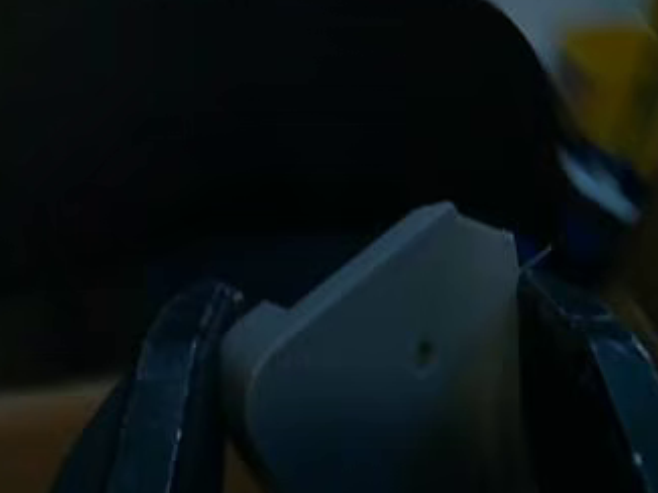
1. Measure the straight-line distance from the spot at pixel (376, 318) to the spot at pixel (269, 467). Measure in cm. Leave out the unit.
2.0
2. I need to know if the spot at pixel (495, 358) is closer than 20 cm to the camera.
Yep
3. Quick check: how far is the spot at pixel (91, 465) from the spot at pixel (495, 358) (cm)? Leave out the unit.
4.9
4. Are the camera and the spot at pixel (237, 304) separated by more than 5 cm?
Yep
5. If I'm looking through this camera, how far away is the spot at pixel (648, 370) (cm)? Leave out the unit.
8.3
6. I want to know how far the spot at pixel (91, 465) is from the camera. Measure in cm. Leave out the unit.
7.5
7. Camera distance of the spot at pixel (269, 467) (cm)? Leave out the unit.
9.2
